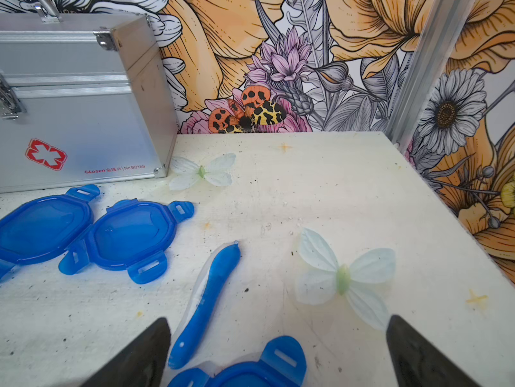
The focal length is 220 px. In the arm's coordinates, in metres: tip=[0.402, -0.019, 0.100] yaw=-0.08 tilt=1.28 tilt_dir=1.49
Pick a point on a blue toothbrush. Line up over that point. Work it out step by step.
Blue toothbrush: at (225, 261)
Where the gripper would land: (276, 375)
Error right in the picture ≈ -0.051 m
Error up in the picture ≈ 0.083 m
Picture right, in the arm's axes = (cos(yaw), sin(yaw)) = (cos(-0.08), sin(-0.08)) = (0.997, -0.080)
Picture up, in the arm's axes = (-sin(yaw), cos(yaw)) = (0.080, 0.997)
Move = error right * picture right + error up * picture up = -0.051 * (0.997, -0.080) + 0.083 * (0.080, 0.997) = (-0.044, 0.087) m
Target = tip + move = (0.402, -0.019) + (-0.044, 0.087) = (0.358, 0.068) m
Length of the move = sqrt((-0.044)^2 + 0.087^2) = 0.097 m
Lined up to begin with (within 0.02 m)? 0.097 >= 0.02, so no
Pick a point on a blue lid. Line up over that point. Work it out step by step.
Blue lid: at (34, 233)
Where the gripper would land: (276, 375)
Error right in the picture ≈ -0.266 m
Error up in the picture ≈ 0.115 m
Picture right, in the arm's axes = (cos(yaw), sin(yaw)) = (cos(-0.08), sin(-0.08)) = (0.997, -0.080)
Picture up, in the arm's axes = (-sin(yaw), cos(yaw)) = (0.080, 0.997)
Move = error right * picture right + error up * picture up = -0.266 * (0.997, -0.080) + 0.115 * (0.080, 0.997) = (-0.256, 0.136) m
Target = tip + move = (0.402, -0.019) + (-0.256, 0.136) = (0.146, 0.117) m
Length of the move = sqrt((-0.256)^2 + 0.136^2) = 0.290 m
Lined up to begin with (within 0.02 m)? 0.290 >= 0.02, so no
